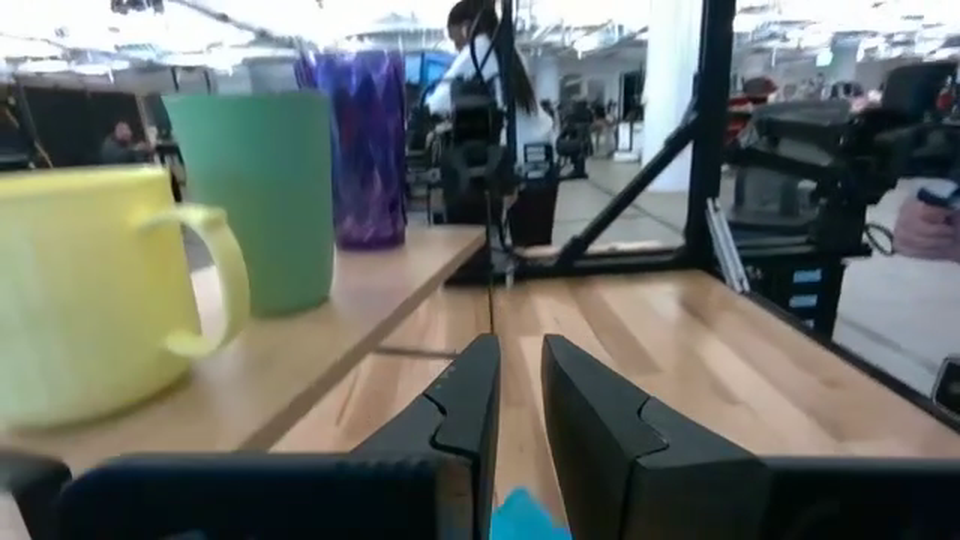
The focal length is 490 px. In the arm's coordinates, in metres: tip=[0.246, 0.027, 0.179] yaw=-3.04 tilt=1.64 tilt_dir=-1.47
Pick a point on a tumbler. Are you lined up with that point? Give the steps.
Tumbler: pixel (357, 143)
Where the gripper would land if it went straight down: below the picture
Error right in the picture: about -0.106 m
Error up in the picture: about 0.290 m
Picture right, in the arm's axes = (cos(yaw), sin(yaw)) = (cos(-3.04), sin(-3.04)) = (-0.995, -0.101)
Picture up, in the arm's axes = (-sin(yaw), cos(yaw)) = (0.101, -0.995)
Move = error right * picture right + error up * picture up = -0.106 * (-0.995, -0.101) + 0.290 * (0.101, -0.995) = (0.135, -0.278) m
New position = tip + move = (0.246, 0.027) + (0.135, -0.278) = (0.381, -0.251) m
Distance to move = sqrt(0.135^2 + (-0.278)^2) = 0.309 m
Lined up (within 0.02 m)? 0.309 >= 0.02, so no
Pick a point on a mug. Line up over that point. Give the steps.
Mug: pixel (90, 293)
Where the gripper would land if it went straight down: below the picture
Error right in the picture: about -0.150 m
Error up in the picture: about 0.060 m
Picture right, in the arm's axes = (cos(yaw), sin(yaw)) = (cos(-3.04), sin(-3.04)) = (-0.995, -0.101)
Picture up, in the arm's axes = (-sin(yaw), cos(yaw)) = (0.101, -0.995)
Move = error right * picture right + error up * picture up = -0.150 * (-0.995, -0.101) + 0.060 * (0.101, -0.995) = (0.155, -0.045) m
New position = tip + move = (0.246, 0.027) + (0.155, -0.045) = (0.401, -0.018) m
Distance to move = sqrt(0.155^2 + (-0.045)^2) = 0.161 m
Lined up to begin with (within 0.02 m)? 0.161 >= 0.02, so no
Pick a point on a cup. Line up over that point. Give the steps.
Cup: pixel (257, 197)
Where the gripper would land if it went straight down: below the picture
Error right in the picture: about -0.128 m
Error up in the picture: about 0.154 m
Picture right, in the arm's axes = (cos(yaw), sin(yaw)) = (cos(-3.04), sin(-3.04)) = (-0.995, -0.101)
Picture up, in the arm's axes = (-sin(yaw), cos(yaw)) = (0.101, -0.995)
Move = error right * picture right + error up * picture up = -0.128 * (-0.995, -0.101) + 0.154 * (0.101, -0.995) = (0.143, -0.140) m
New position = tip + move = (0.246, 0.027) + (0.143, -0.140) = (0.389, -0.113) m
Distance to move = sqrt(0.143^2 + (-0.140)^2) = 0.200 m
Lined up to begin with (within 0.02 m)? 0.200 >= 0.02, so no
